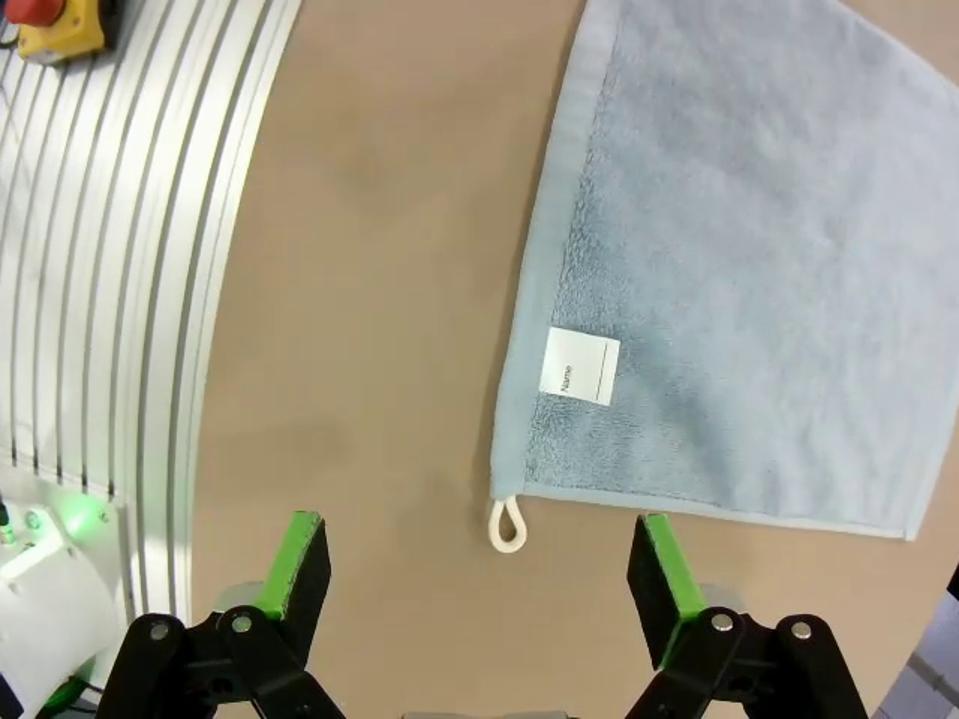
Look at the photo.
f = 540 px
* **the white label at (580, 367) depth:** 25.1cm
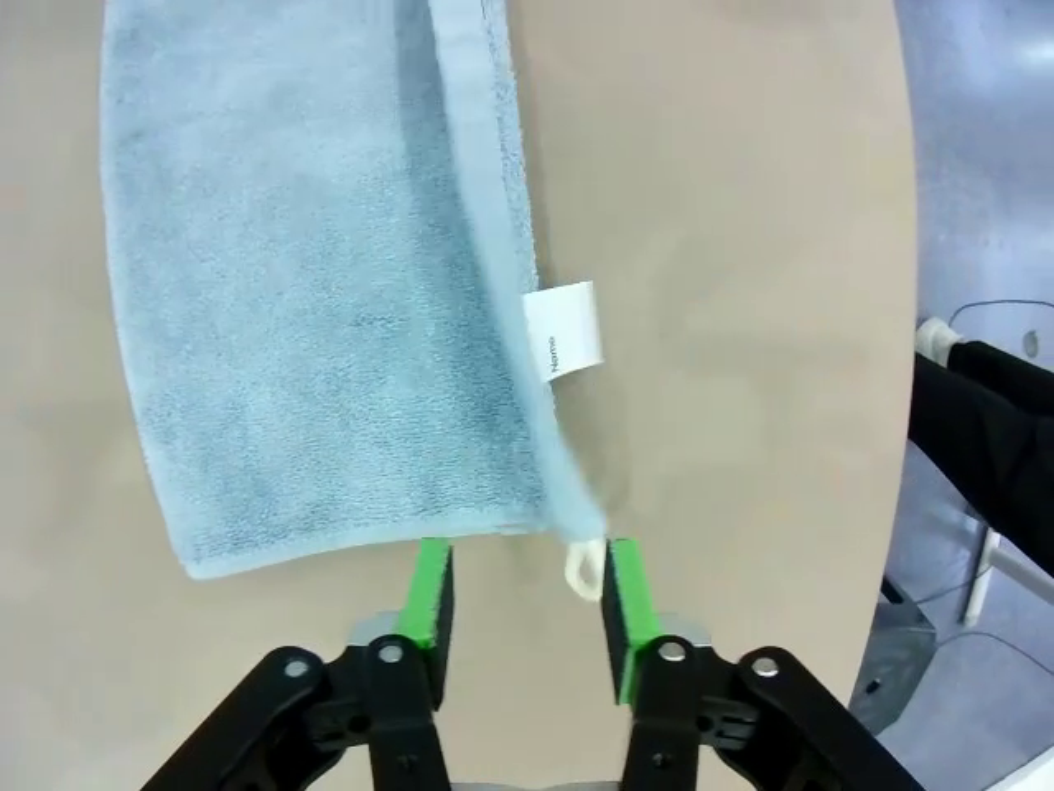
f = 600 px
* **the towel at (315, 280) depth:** 20.3cm
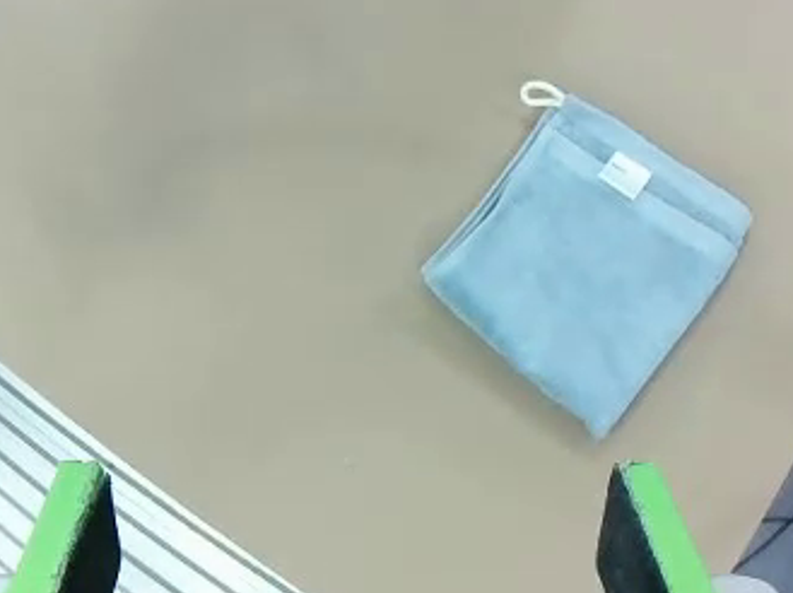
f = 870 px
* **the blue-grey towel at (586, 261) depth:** 58.7cm
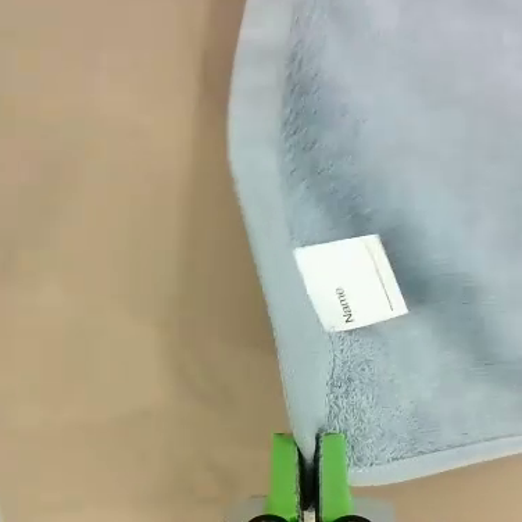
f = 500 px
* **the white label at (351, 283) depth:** 18.0cm
